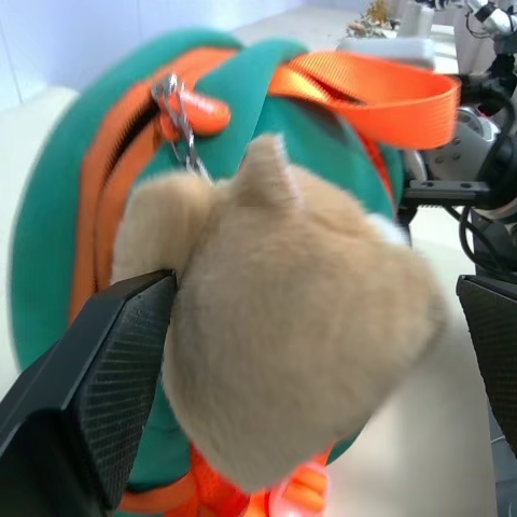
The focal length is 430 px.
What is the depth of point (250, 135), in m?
0.13
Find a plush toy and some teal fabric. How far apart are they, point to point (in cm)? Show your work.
Plush toy: pixel (308, 307), depth ~ 8.4 cm
Teal fabric: pixel (323, 144), depth ~ 15.5 cm
Gap in the image plane ~ 5.2 cm
Depth gap = 15.5 - 8.4 = 7.1 cm
Straight-line distance = sqrt(gap in the image plane**2 + depth gap**2) = sqrt(5.2**2 + 7.1**2) = 8.8 cm
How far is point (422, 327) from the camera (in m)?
0.08
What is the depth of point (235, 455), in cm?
9.4
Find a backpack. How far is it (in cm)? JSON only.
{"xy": [345, 110], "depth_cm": 15.7}
